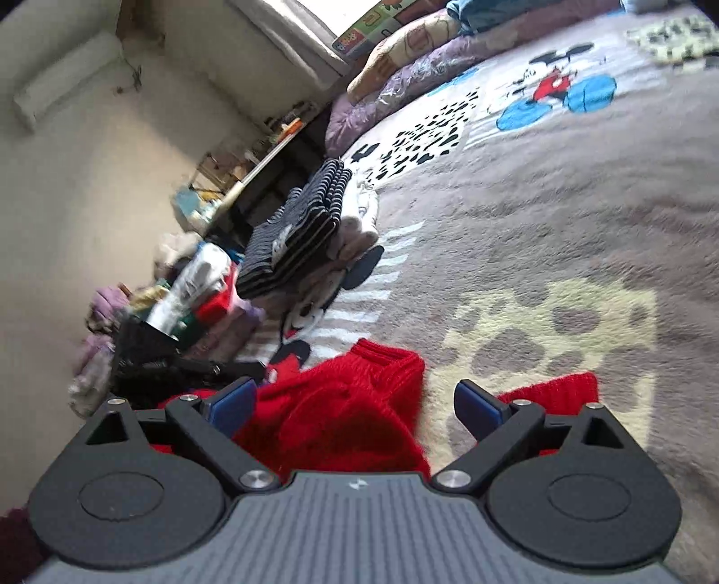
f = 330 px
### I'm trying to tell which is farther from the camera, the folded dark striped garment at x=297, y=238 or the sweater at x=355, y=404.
the folded dark striped garment

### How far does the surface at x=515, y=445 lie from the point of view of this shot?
about 65mm

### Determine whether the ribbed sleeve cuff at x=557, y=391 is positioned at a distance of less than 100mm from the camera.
no

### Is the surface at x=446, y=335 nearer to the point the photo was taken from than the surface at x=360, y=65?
yes

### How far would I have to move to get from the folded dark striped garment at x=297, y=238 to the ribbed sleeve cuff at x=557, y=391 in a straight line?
about 335mm

